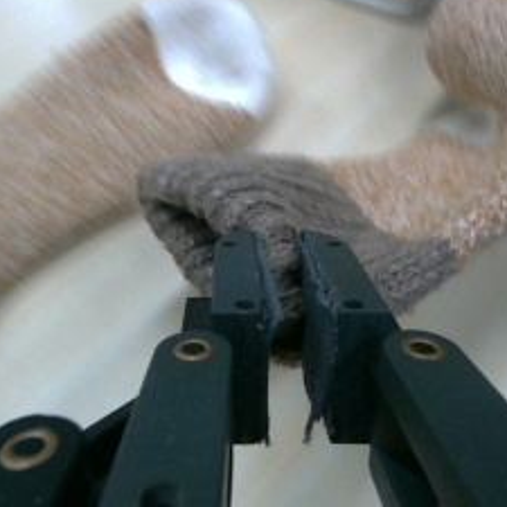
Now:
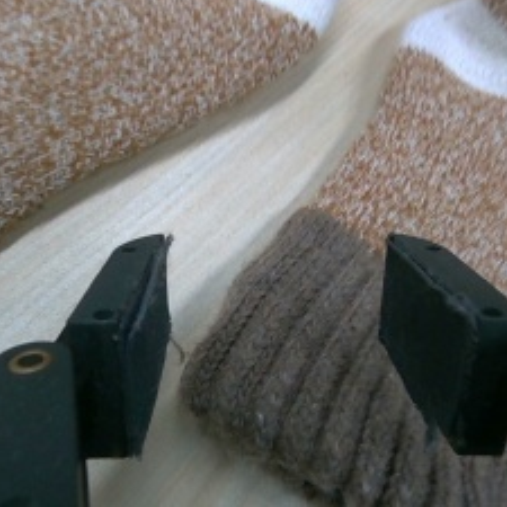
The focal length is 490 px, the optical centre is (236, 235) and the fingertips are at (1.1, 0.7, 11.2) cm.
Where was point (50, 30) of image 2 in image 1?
[59, 143]
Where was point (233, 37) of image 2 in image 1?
[184, 126]
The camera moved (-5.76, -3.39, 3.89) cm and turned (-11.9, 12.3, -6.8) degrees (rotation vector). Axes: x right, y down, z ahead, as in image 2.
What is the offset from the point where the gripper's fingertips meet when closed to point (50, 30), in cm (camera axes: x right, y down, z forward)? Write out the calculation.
In image 1: (59, 143)
Lens distortion: small
Corrected for the turn = (59, 143) rotated by (11.9, -12.3, 6.8) degrees = (-69, -18)
Shift in x = -69 - 50 = -119 px
Pixels from centre = -69 - 236 = -305 px
Depth = (focal length * move right - pixels from centre * move ahead) / shift = (490 * (-5.76) - (-305) * 3.89) / (-119) = (-2822.4 - (-1186.45)) / (-119) = -1635.95 / (-119) = 13.7 cm
Right of the camera = (x - centre x) * depth / focal length = (50 - 236) * 13.7 / 490 = -5.2 cm
Down from the camera = (y - centre y) * depth / focal length = (30 - 235) * 13.7 / 490 = -5.7 cm
Offset = (right, down, depth) - fingertips = (-5.2, -5.7, 13.7) - (1.1, 0.7, 11.2) = (-6.3, -6.4, 2.5) cm
Between the fingers? no
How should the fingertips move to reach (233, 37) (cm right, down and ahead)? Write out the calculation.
In image 1: (184, 126)
Lens distortion: small
Corrected for the turn = (184, 126) rotated by (11.9, -12.3, 6.8) degrees = (87, -9)
Shift in x = 87 - 233 = -146 px
Pixels from centre = 87 - 236 = -149 px
Depth = (focal length * move right - pixels from centre * move ahead) / shift = (490 * (-5.76) - (-149) * 3.89) / (-146) = (-2822.4 - (-579.61)) / (-146) = -2242.79 / (-146) = 15.4 cm
Right of the camera = (x - centre x) * depth / focal length = (233 - 236) * 15.4 / 490 = -0.1 cm
Down from the camera = (y - centre y) * depth / focal length = (37 - 235) * 15.4 / 490 = -6.2 cm
Offset = (right, down, depth) - fingertips = (-0.1, -6.2, 15.4) - (1.1, 0.7, 11.2) = (-1.2, -6.9, 4.2) cm
Between the fingers? no
